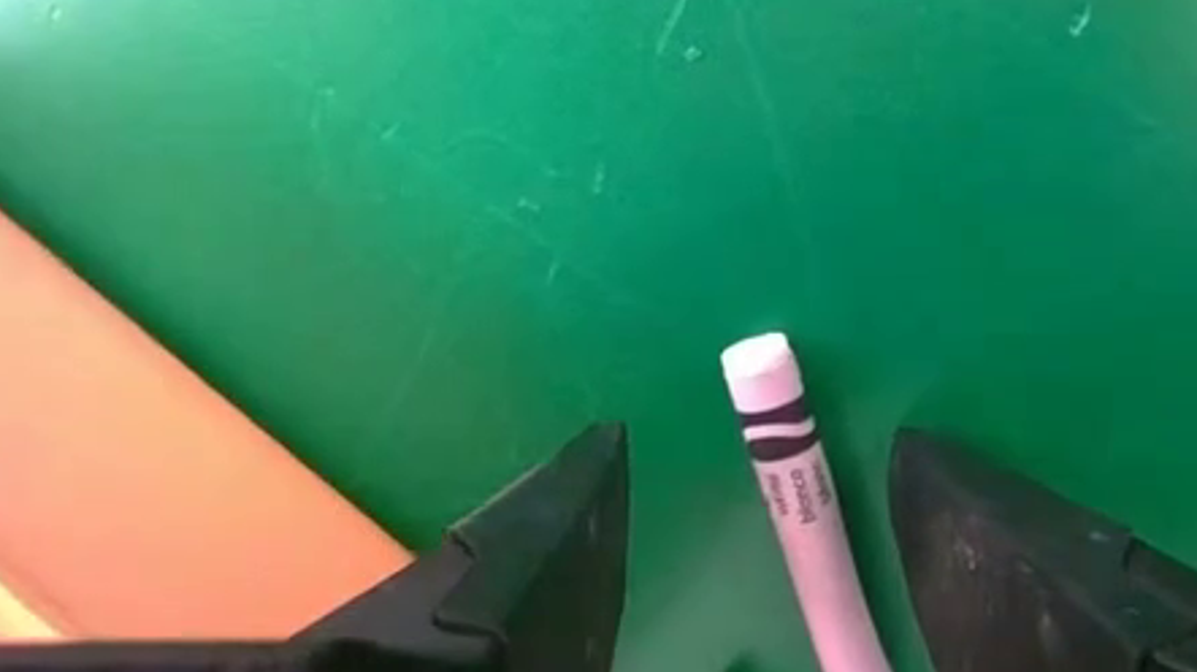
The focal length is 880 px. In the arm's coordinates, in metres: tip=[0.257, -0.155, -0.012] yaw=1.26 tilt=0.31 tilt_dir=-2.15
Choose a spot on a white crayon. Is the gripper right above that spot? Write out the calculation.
White crayon: pixel (813, 559)
Going straight down, the gripper lands at: (768, 461)
Offset right in the picture: about 0.007 m
Offset up in the picture: about -0.009 m
Picture right, in the arm's axes = (cos(yaw), sin(yaw)) = (cos(1.26), sin(1.26)) = (0.306, 0.952)
Picture up, in the arm's axes = (-sin(yaw), cos(yaw)) = (-0.952, 0.306)
Move = offset right * picture right + offset up * picture up = 0.007 * (0.306, 0.952) + (-0.009) * (-0.952, 0.306) = (0.011, 0.004) m
Target = tip + move = (0.257, -0.155) + (0.011, 0.004) = (0.268, -0.151) m
Length of the move = sqrt(0.011^2 + 0.004^2) = 0.012 m
Lined up (within 0.02 m)? 0.012 < 0.02, so yes
